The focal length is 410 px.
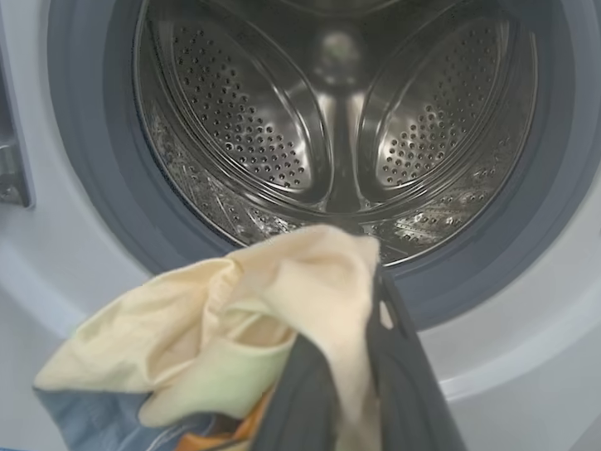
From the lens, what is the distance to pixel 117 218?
0.294 meters

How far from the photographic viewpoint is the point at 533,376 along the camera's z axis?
328mm

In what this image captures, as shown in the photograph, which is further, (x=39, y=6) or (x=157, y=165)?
(x=157, y=165)

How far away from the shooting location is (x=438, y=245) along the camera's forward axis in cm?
37.1

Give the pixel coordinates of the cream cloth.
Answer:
(226, 313)

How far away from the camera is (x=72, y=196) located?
0.280 metres

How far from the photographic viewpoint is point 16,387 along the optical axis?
0.348 m

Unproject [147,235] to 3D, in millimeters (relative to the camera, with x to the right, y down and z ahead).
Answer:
(-104, 6, 301)

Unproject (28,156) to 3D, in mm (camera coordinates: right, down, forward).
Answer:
(-158, -41, 261)

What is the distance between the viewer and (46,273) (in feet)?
1.017

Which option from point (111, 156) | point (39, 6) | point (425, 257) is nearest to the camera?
point (39, 6)

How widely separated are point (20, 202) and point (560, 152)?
1.140ft

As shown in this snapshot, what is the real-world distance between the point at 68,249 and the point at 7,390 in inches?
5.41

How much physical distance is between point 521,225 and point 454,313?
0.090 meters

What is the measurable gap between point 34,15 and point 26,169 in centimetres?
8.9

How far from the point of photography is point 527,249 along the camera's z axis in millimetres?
284

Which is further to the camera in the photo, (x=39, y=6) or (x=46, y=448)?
(x=46, y=448)

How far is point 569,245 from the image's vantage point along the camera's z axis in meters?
0.282
